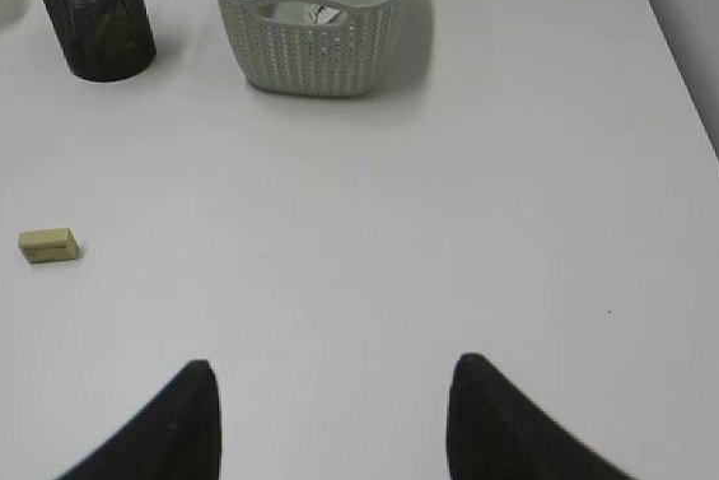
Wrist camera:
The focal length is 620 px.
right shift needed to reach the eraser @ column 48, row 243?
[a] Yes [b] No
b

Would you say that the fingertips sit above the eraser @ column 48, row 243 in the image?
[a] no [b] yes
a

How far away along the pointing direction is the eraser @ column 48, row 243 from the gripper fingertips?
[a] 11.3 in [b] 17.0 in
a

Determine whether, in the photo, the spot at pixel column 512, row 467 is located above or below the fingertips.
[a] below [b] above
a

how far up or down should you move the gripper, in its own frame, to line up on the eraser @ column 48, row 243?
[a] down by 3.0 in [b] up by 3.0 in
a

